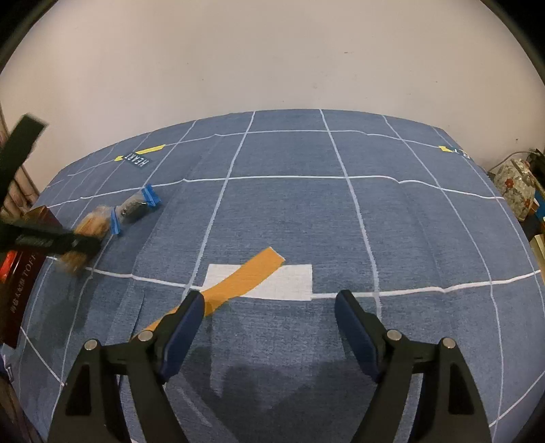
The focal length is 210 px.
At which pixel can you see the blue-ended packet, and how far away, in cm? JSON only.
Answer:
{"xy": [136, 208], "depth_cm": 18.5}

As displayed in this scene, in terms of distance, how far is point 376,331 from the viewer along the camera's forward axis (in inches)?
2.82

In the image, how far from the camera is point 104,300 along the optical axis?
133mm

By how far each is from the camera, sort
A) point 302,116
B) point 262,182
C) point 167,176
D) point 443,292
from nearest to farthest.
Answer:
1. point 443,292
2. point 262,182
3. point 167,176
4. point 302,116

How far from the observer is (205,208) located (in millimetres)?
190

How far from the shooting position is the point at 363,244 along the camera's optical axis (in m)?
0.146

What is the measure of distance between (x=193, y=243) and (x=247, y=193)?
0.071 m

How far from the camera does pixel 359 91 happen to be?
301mm

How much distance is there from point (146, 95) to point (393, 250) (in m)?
0.527

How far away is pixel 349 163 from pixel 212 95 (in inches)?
12.32

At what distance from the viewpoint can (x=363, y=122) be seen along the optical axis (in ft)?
0.978

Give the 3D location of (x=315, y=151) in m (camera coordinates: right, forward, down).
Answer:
(0.057, 0.239, -0.103)

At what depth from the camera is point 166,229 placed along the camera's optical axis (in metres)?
0.178

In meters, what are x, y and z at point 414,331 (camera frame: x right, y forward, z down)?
(0.091, 0.098, 0.060)

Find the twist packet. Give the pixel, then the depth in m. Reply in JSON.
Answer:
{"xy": [92, 222], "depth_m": 0.164}

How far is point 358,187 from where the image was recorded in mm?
188

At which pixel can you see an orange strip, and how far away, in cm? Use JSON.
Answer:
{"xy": [245, 276], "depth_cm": 14.0}

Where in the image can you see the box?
(20, 283)

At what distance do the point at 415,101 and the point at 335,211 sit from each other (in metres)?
0.368

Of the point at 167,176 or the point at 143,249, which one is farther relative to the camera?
the point at 167,176

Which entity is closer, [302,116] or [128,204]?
[128,204]
